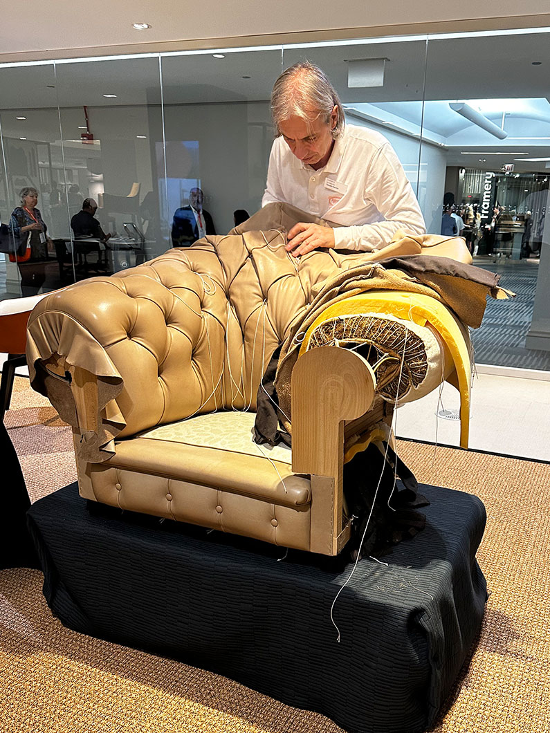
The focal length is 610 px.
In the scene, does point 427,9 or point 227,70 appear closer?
point 427,9

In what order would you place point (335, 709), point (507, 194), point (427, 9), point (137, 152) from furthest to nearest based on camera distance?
point (137, 152)
point (507, 194)
point (427, 9)
point (335, 709)

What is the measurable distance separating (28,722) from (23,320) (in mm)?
1881

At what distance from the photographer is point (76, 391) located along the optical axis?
1.50m

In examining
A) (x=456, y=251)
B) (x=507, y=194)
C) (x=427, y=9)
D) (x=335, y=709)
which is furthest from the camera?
(x=507, y=194)

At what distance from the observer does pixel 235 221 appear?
4395 millimetres

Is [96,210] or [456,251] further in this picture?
[96,210]

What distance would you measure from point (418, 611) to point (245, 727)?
474mm

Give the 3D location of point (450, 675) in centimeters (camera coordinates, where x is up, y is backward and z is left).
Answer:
(-70, -138, -40)

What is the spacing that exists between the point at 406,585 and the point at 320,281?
88 cm

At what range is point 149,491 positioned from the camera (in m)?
1.49

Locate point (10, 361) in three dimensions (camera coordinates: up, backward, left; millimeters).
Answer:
(26, -2992, 1306)

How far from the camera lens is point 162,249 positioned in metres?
4.72

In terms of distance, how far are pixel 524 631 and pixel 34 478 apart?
1.91 metres

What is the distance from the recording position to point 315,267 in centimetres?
180

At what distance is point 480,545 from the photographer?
206 cm

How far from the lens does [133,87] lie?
4418mm

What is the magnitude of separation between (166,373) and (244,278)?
0.40 meters

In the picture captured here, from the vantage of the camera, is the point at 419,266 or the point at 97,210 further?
the point at 97,210

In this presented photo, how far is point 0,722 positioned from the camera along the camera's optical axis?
135 cm

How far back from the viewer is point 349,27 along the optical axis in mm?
3617

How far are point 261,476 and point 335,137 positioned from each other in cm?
111

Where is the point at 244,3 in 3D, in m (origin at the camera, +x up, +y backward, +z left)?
(1.92, -3.20, 0.16)
